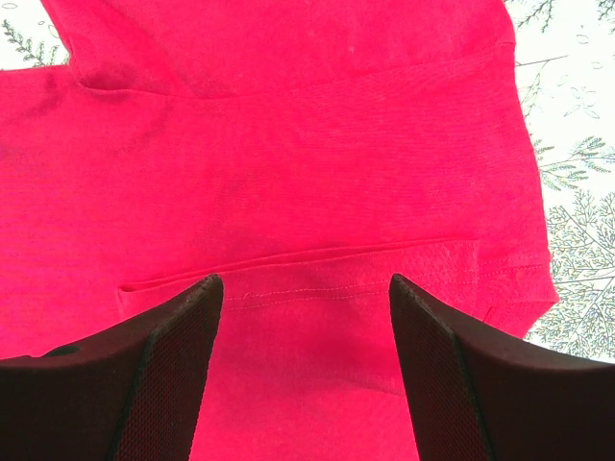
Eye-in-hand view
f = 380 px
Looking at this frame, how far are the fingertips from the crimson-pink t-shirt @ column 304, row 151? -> Approximately 7.4 centimetres.
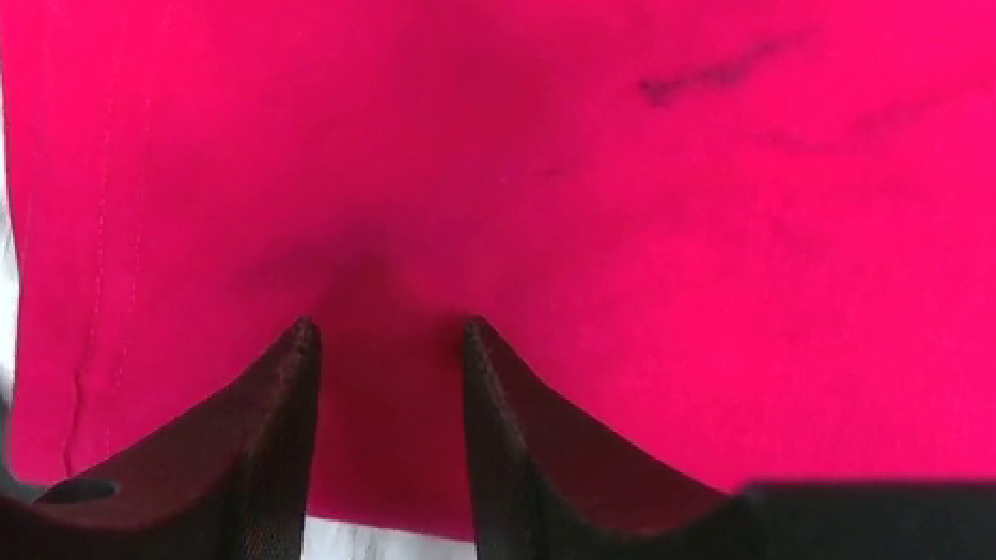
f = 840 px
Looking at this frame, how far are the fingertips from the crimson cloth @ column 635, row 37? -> Approximately 6.5 centimetres.
